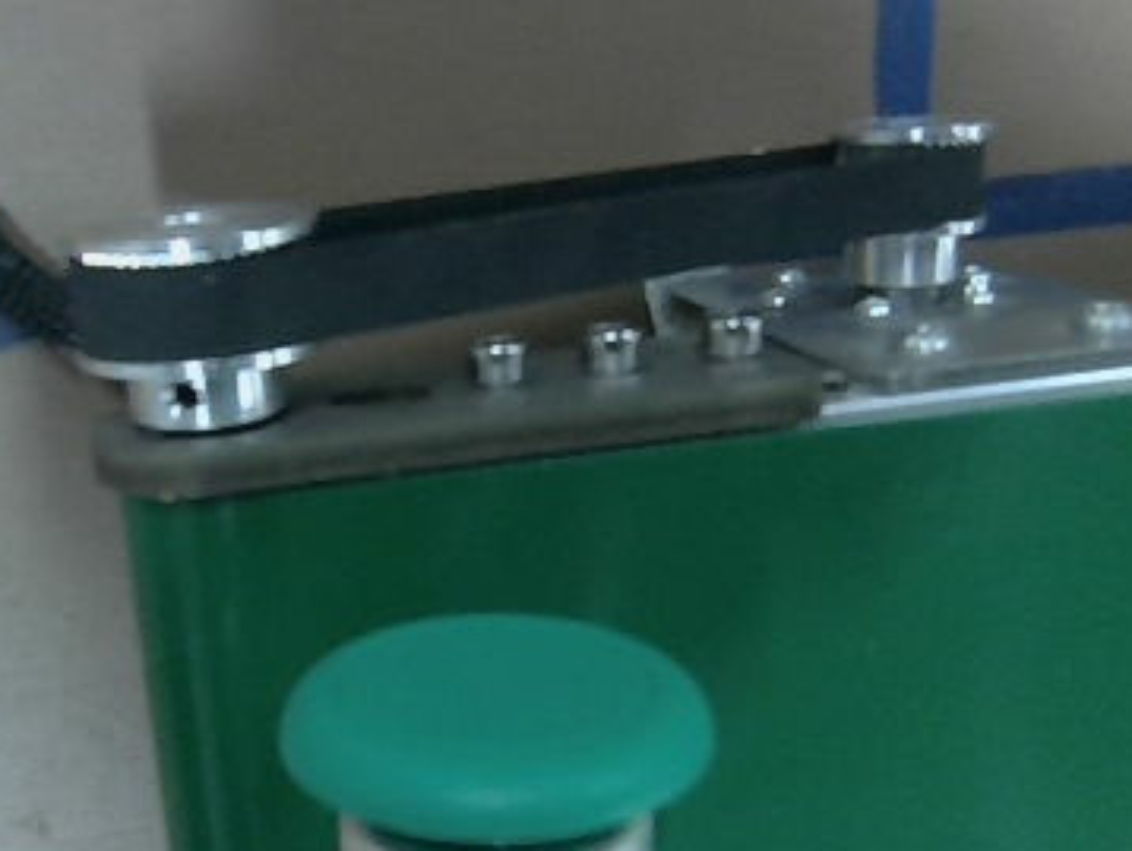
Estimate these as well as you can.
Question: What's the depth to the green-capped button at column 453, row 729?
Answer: 0.128m

